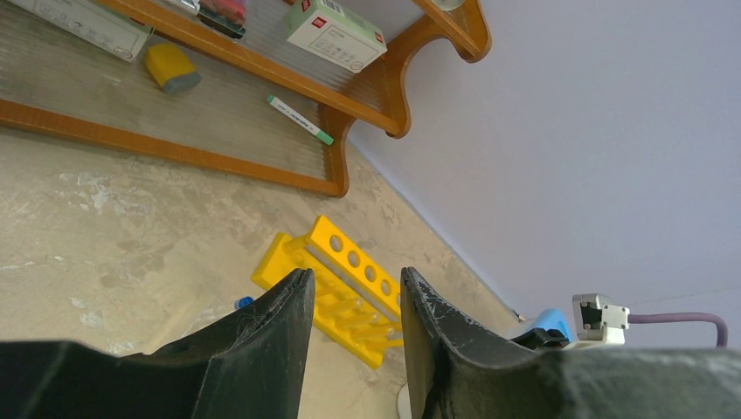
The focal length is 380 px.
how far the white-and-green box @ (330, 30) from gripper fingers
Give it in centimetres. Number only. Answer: 34.4
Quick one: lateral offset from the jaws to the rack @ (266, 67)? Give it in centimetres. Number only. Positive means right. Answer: -10.1
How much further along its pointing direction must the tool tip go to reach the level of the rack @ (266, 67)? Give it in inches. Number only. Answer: 10.8
